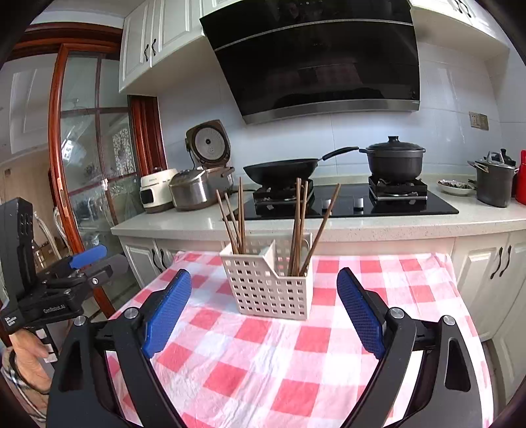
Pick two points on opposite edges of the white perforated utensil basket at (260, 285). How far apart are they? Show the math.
Real size ~ 15.9 cm
Edges: (266, 235), (266, 316)
Apparent size = 316 - 235 = 81 px
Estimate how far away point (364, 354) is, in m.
0.239
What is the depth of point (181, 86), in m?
1.112
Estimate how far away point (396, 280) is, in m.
0.381
